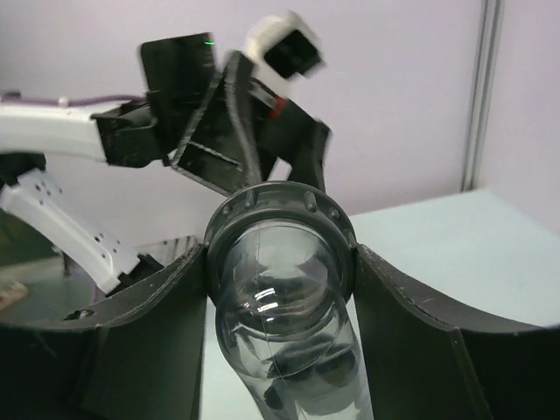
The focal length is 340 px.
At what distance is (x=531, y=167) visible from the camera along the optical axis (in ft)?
2.255

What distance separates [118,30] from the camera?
2.081 feet

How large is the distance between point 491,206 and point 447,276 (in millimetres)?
285

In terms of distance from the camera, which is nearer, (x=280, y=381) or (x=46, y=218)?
(x=280, y=381)

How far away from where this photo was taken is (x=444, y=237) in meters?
0.723

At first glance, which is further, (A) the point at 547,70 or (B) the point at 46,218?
(A) the point at 547,70

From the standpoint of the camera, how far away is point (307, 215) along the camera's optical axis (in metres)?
0.131

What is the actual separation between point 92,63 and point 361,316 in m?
0.737

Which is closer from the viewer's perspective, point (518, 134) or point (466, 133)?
point (518, 134)

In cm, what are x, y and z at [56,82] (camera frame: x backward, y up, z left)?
(-66.1, 25.3, 44.5)

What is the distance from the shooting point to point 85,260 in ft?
1.601

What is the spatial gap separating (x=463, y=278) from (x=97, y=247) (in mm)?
607

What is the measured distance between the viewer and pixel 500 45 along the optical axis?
709mm

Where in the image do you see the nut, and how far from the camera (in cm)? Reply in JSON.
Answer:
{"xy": [280, 214], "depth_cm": 13.1}

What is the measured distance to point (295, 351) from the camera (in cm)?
12.3

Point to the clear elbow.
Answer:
(289, 341)

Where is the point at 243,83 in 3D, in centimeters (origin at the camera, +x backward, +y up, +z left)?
(-26.0, 9.8, 3.1)

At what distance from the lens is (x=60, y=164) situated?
0.743 metres
